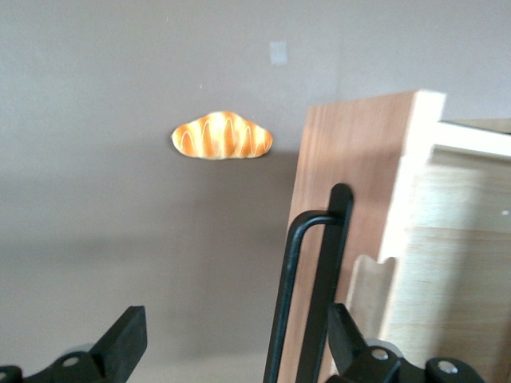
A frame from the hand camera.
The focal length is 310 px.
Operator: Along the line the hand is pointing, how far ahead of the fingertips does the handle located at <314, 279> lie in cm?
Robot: 5.4 cm.
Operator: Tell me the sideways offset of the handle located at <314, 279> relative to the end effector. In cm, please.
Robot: Right 5.3 cm.
